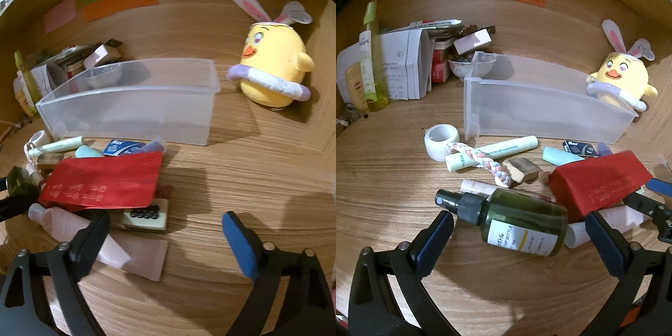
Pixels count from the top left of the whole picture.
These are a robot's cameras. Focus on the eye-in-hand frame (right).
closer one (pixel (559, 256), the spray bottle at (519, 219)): The spray bottle at (519, 219).
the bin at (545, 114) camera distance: 17.8cm.
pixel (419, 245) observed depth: 6.8cm.
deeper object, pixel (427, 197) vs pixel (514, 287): Pixel (427, 197).
